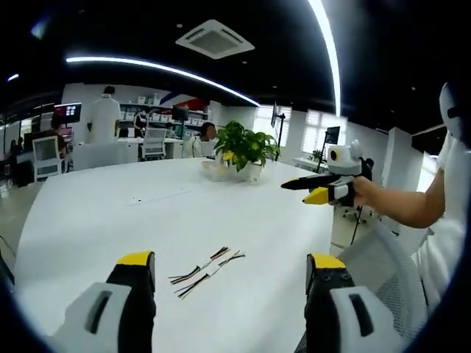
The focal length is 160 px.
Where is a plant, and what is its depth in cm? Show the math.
Location: (243, 146)
Endpoints: (237, 171), (253, 131)
Size in pixels = sqrt((253 - 237)^2 + (171 - 131)^2) = 43 px
True size ≈ 23.8 cm
Distance from the camera = focal length * true size / size in pixels = 160 * 23.8 / 43 = 88.6 cm
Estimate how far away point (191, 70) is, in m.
3.623
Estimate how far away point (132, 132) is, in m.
4.582
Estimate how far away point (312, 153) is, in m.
4.656
